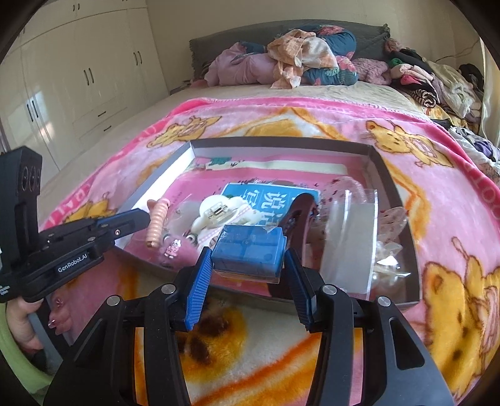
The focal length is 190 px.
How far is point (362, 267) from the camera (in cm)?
10.8
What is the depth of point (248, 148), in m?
0.298
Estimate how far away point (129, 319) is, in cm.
5.8
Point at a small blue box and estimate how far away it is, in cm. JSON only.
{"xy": [250, 253], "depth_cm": 10.9}
